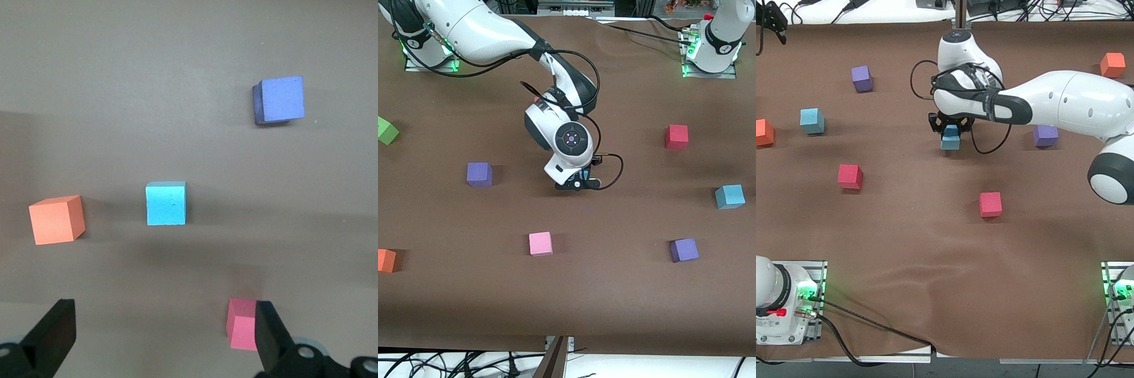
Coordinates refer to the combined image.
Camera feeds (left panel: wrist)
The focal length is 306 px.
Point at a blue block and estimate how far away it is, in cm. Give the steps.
Pixel: (166, 202)
Opposite edges: (145, 203), (186, 203)
Apparent span = 186 - 145 = 41 px
True span ≈ 6.0 cm
Distance from the camera = focal length × true span / apparent span = 306 × 6.0 / 41 = 44.8 cm
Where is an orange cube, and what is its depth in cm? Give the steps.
Pixel: (55, 221)
Opposite edges: (31, 223), (84, 216)
Apparent span = √((84 - 31)² + (223 - 216)²) = 53 px
True span ≈ 8.0 cm
Distance from the camera = focal length × true span / apparent span = 306 × 8.0 / 53 = 46.2 cm
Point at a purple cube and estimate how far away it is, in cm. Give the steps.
Pixel: (279, 100)
Opposite edges: (253, 103), (303, 97)
Apparent span = √((303 - 253)² + (103 - 97)²) = 50 px
True span ≈ 7.4 cm
Distance from the camera = focal length × true span / apparent span = 306 × 7.4 / 50 = 45.3 cm
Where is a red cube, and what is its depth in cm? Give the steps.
Pixel: (243, 323)
Opposite edges: (241, 299), (241, 349)
Apparent span = 349 - 299 = 50 px
True span ≈ 8.1 cm
Distance from the camera = focal length × true span / apparent span = 306 × 8.1 / 50 = 49.6 cm
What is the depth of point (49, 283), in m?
0.54
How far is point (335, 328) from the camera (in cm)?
56.0
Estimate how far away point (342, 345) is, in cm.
56.6
